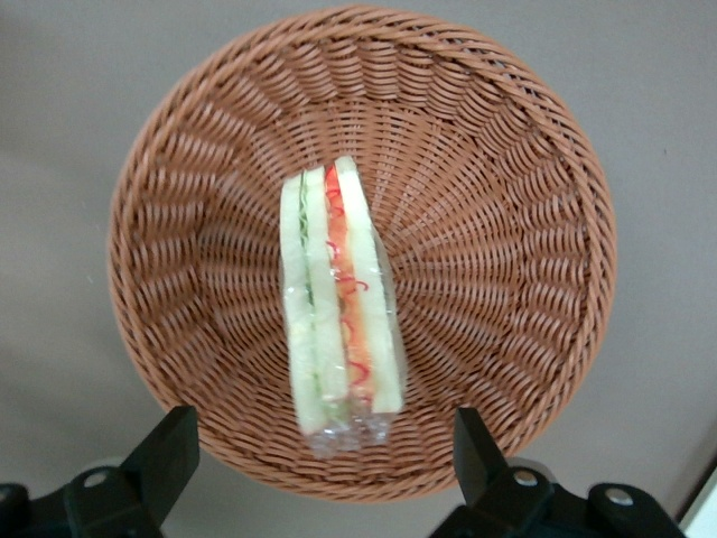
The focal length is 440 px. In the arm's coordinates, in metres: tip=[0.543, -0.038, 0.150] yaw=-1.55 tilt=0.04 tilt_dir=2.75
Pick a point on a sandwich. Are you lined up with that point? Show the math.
Sandwich: at (337, 304)
Spot straight below the gripper: (333, 384)
Offset right in the image ~ 0.001 m
Offset up in the image ~ 0.029 m
Image right, in the arm's axes = (cos(yaw), sin(yaw)) = (cos(-1.55), sin(-1.55)) = (0.021, -1.000)
Image up, in the arm's axes = (-sin(yaw), cos(yaw)) = (1.000, 0.021)
Move = offset right * image right + offset up * image up = 0.001 * (0.021, -1.000) + 0.029 * (1.000, 0.021) = (0.029, 0.000) m
Goal = tip + move = (0.543, -0.038) + (0.029, 0.000) = (0.572, -0.038) m
Length of the move = sqrt(0.029**2 + 0.000**2) = 0.029 m
Lined up (within 0.02 m)? 0.029 >= 0.02, so no
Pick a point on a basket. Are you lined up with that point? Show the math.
Basket: at (504, 224)
Spot straight below the gripper: (333, 384)
Offset right in the image ~ 0.104 m
Offset up in the image ~ 0.059 m
Image right, in the arm's axes = (cos(yaw), sin(yaw)) = (cos(-1.55), sin(-1.55)) = (0.021, -1.000)
Image up, in the arm's axes = (-sin(yaw), cos(yaw)) = (1.000, 0.021)
Move = offset right * image right + offset up * image up = 0.104 * (0.021, -1.000) + 0.059 * (1.000, 0.021) = (0.061, -0.103) m
Goal = tip + move = (0.543, -0.038) + (0.061, -0.103) = (0.604, -0.141) m
Length of the move = sqrt(0.061**2 + (-0.103)**2) = 0.120 m
Lined up (within 0.02 m)? 0.120 >= 0.02, so no
